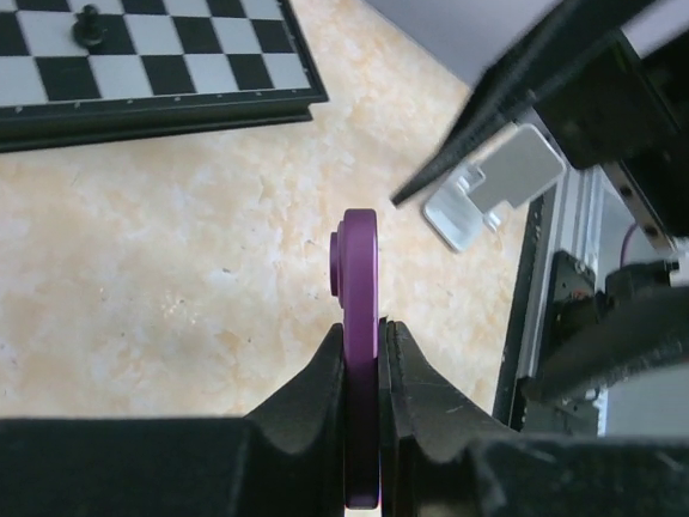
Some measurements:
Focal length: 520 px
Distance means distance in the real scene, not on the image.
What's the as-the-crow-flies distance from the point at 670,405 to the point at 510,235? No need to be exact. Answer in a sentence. The segment joining the point at 670,405 and the point at 510,235 has a length of 33 cm.
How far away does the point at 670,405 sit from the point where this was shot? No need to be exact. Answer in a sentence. The camera sees the point at 670,405 at a depth of 66 cm.
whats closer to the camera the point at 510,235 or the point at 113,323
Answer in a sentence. Looking at the point at 510,235 and the point at 113,323, what sits nearer the lens is the point at 113,323.
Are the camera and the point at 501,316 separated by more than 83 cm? No
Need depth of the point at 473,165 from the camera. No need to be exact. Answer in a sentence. The range from the camera to the point at 473,165 is 59 cm.
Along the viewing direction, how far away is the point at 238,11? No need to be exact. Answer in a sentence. The camera is separated from the point at 238,11 by 47 cm.
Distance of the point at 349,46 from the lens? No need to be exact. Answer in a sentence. As far as I can tell, the point at 349,46 is 58 cm from the camera.
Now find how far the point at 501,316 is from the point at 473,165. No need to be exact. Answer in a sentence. The distance separating the point at 473,165 and the point at 501,316 is roughly 17 cm.
